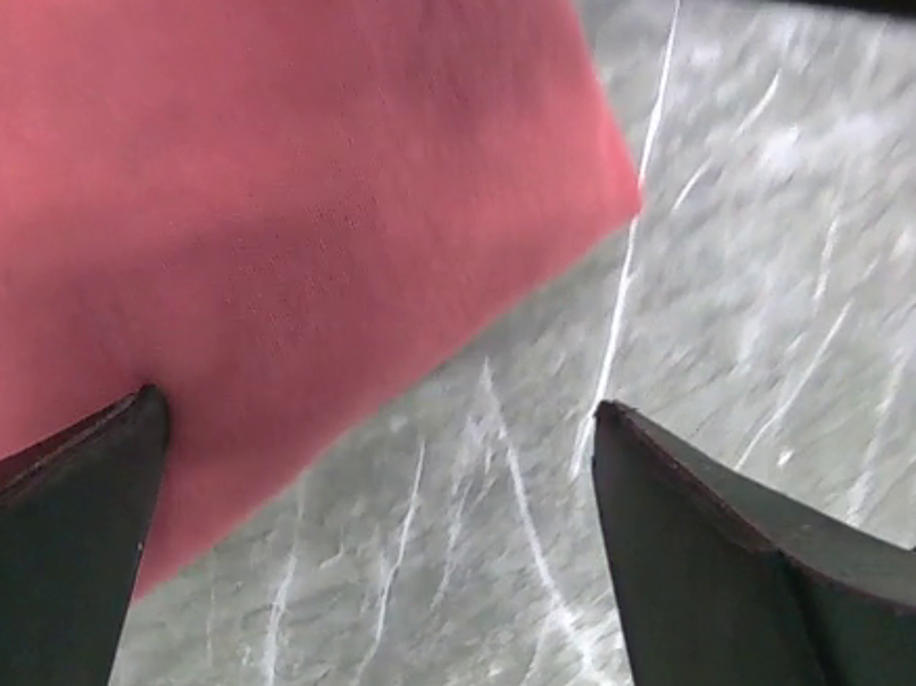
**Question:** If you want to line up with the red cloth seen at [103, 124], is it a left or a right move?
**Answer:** Left

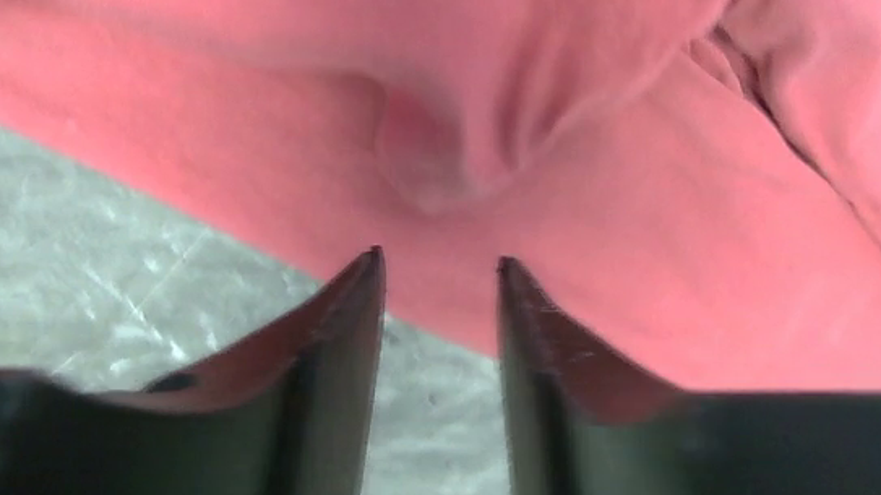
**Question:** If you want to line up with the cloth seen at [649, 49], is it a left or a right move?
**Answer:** Right

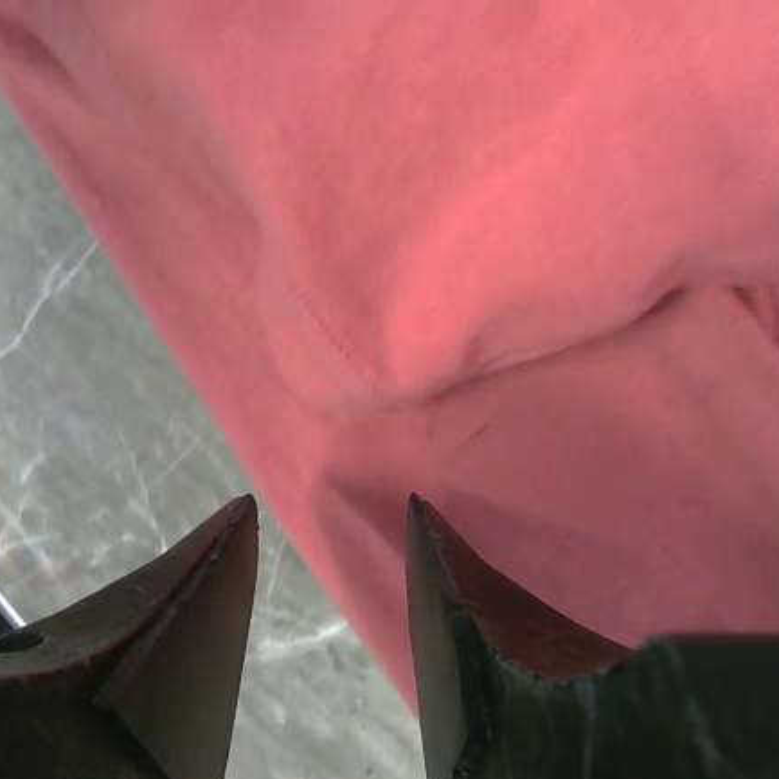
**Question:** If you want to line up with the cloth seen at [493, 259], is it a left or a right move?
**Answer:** Right

